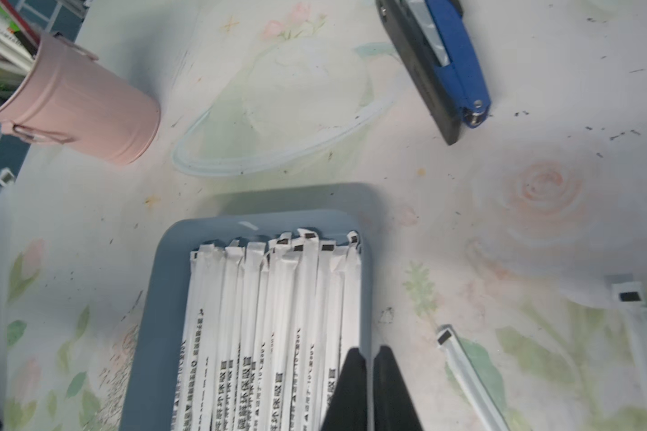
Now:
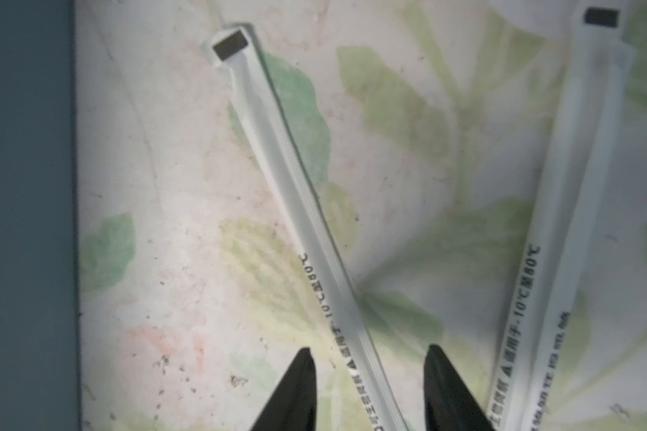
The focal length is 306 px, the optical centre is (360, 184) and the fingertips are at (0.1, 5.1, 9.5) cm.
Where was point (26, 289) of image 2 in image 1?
out of view
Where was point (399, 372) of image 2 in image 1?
out of view
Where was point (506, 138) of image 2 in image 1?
[606, 367]
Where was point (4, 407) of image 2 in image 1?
out of view
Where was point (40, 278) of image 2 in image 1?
out of view
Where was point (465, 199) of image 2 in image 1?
[597, 410]
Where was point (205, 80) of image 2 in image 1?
[432, 355]
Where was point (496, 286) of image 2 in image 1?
out of view
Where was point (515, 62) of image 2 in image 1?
[592, 324]
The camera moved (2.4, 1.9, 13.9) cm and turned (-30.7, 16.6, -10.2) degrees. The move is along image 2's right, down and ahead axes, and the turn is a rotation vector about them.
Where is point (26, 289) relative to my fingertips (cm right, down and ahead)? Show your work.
Match in image 1: out of view, so can't triangulate
Estimated depth ≈ 9.4 cm
Right of the camera ≈ -10.4 cm
Down from the camera ≈ 3.0 cm
Offset = (right, down, depth) - fingertips = (-10.4, 3.0, 9.4) - (0.1, 5.1, 9.5) = (-10.5, -2.1, -0.1) cm
If I closed now, would that point be between the fingertips? no
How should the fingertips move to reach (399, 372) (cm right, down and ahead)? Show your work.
Match in image 1: out of view, so can't triangulate
Estimated depth ≈ 11.8 cm
Right of the camera ≈ 1.5 cm
Down from the camera ≈ 6.8 cm
Offset = (right, down, depth) - fingertips = (1.5, 6.8, 11.8) - (0.1, 5.1, 9.5) = (1.4, 1.7, 2.3) cm
If I closed now, would that point be between the fingertips? no
